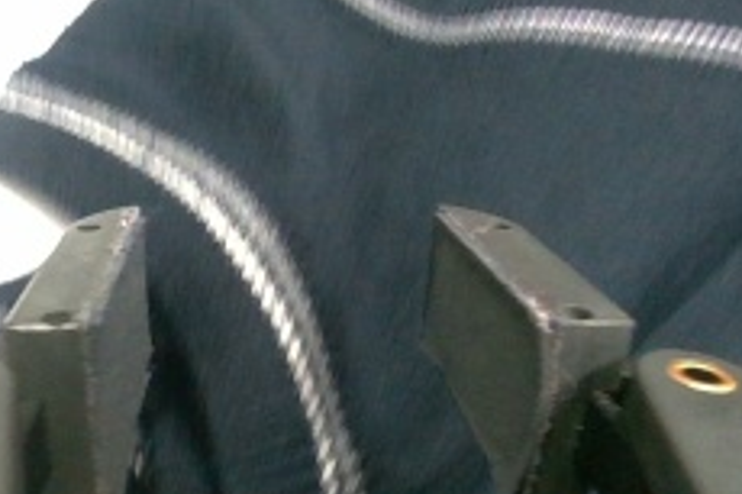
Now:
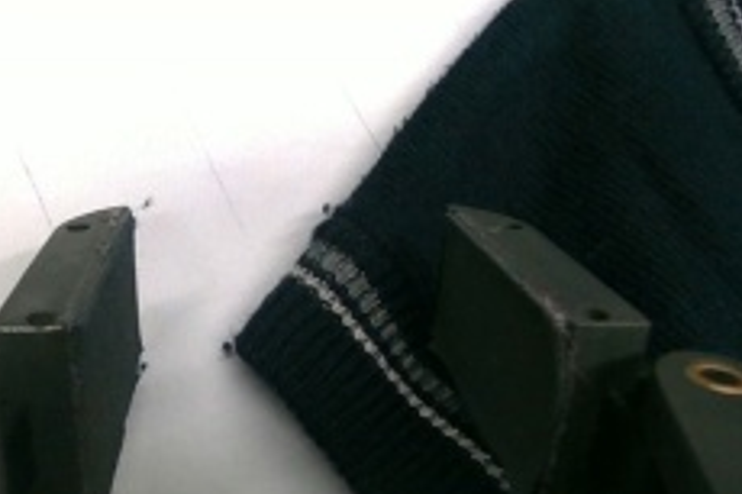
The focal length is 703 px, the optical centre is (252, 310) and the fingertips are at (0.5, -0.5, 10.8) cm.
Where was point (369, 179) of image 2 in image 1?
[61, 43]
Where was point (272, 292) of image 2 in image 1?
out of view
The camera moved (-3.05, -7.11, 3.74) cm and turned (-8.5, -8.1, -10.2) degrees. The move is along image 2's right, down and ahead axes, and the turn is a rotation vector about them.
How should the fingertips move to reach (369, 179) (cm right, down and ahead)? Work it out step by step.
In image 1: (61, 43)
Lens distortion: small
With the camera's turn undone = (61, 43) rotated by (8.5, 8.1, 10.2) degrees = (216, -99)
Parallax in y = -99 − 179 = -278 px
Pixels from centre = -99 − 310 = -409 px
Depth = (focal length × move down − pixels from centre × move ahead) ÷ parallax = (703 × (-7.11) − (-409) × 3.74) ÷ (-278) = (-4998.33 − (-1529.66)) ÷ (-278) = -3468.67 ÷ (-278) = 12.5 cm
Right of the camera = (x − centre x) × depth ÷ focal length = (369 − 252) × 12.5 ÷ 703 = 2.1 cm
Down from the camera = (y − centre y) × depth ÷ focal length = (179 − 310) × 12.5 ÷ 703 = -2.3 cm
Offset = (right, down, depth) − fingertips = (2.1, -2.3, 12.5) − (0.5, -0.5, 10.8) = (1.6, -1.8, 1.7) cm
Between the fingers? no
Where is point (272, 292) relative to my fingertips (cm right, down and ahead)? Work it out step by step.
In image 1: out of view, so can't triangulate
Estimated depth ≈ 11.4 cm
Right of the camera = (x − centre x) × depth ÷ focal length = (272 − 252) × 11.4 ÷ 703 = 0.3 cm
Down from the camera = (y − centre y) × depth ÷ focal length = (292 − 310) × 11.4 ÷ 703 = -0.3 cm
Offset = (right, down, depth) − fingertips = (0.3, -0.3, 11.4) − (0.5, -0.5, 10.8) = (-0.2, 0.2, 0.6) cm
Between the fingers? maybe
